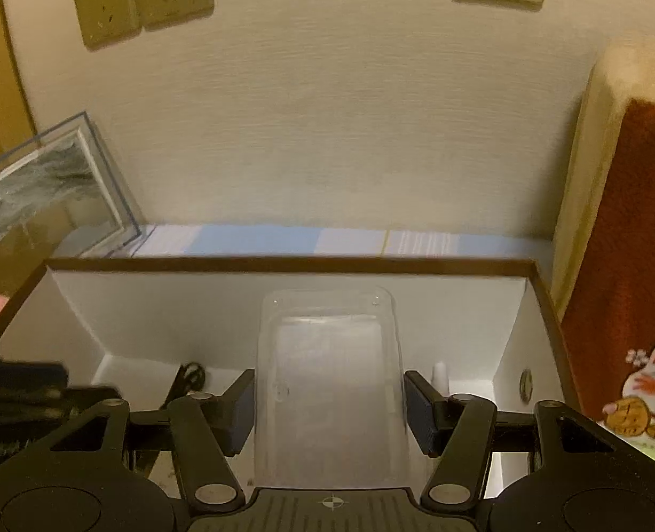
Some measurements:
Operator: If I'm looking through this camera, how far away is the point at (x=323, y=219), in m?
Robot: Roughly 0.437 meters.
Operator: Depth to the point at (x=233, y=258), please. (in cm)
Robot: Roughly 22.4 centimeters.
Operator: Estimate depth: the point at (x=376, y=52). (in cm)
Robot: Roughly 31.3 centimeters.
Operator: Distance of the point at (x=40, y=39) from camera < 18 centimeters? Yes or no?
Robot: No.
